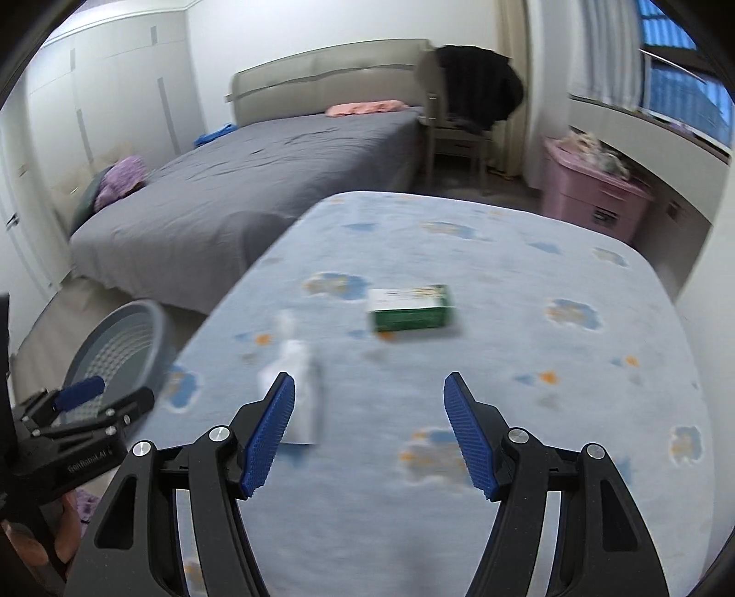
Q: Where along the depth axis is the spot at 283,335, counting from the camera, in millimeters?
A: It's roughly 294 mm from the lens.
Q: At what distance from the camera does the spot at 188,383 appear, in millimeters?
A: It's 255 mm away.
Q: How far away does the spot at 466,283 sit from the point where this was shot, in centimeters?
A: Roughly 33.0 cm from the viewpoint.
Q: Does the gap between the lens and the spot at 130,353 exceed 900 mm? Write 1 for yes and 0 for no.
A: 0
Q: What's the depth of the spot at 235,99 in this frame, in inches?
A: 75.3 in.
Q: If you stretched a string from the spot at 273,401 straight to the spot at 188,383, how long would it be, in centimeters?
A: About 23.3 cm, straight-line.
